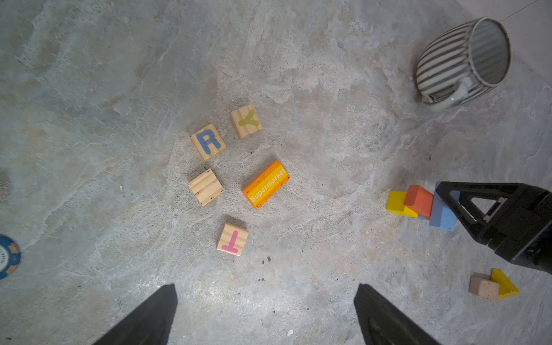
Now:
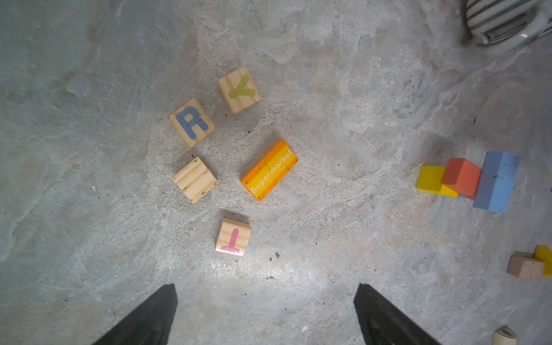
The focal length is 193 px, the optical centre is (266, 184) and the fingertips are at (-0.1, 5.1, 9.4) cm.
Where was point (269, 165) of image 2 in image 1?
[266, 180]
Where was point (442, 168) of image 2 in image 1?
[404, 193]
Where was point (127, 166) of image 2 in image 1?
[151, 171]
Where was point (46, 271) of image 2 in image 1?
[67, 258]
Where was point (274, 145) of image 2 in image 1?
[271, 164]
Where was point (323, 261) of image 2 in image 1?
[308, 268]
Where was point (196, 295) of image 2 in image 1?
[195, 291]
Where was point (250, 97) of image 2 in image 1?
[254, 126]
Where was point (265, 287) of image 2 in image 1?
[257, 289]
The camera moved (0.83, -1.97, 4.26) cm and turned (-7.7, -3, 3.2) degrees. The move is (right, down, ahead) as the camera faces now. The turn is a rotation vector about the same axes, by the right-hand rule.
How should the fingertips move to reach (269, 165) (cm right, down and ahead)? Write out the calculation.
In image 1: (266, 180)
Lens distortion: small, but non-square pixels can throw off triangulation
Depth ≈ 19.3 cm
Right of the camera ≈ 0.3 cm
Down from the camera ≈ -1.7 cm
Offset = (right, down, depth) - fingertips = (0.3, -1.7, 19.3) - (-0.1, 5.1, 9.4) = (0.4, -6.8, 9.9) cm
If I closed now, would that point be between the fingertips? no
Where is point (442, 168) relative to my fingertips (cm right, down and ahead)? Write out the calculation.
In image 1: (404, 193)
Lens distortion: small
With the camera's turn undone = (404, 193) rotated by (7.7, 3, -3.2) degrees = (420, 158)
Disparity in x = 420 - 442 = -22 px
Pixels from centre = 420 - 266 = 154 px
Depth = (focal length * move right - pixels from centre * move ahead) / disparity = (193 * 0.83 - 154 * 4.26) / (-22) = (160.19 - 656.04) / (-22) = -495.85 / (-22) = 22.5 cm
Right of the camera ≈ 20.5 cm
Down from the camera ≈ -1.7 cm
Offset = (right, down, depth) - fingertips = (20.5, -1.7, 22.5) - (-0.1, 5.1, 9.4) = (20.6, -6.8, 13.1) cm
If I closed now, would that point be between the fingertips? no
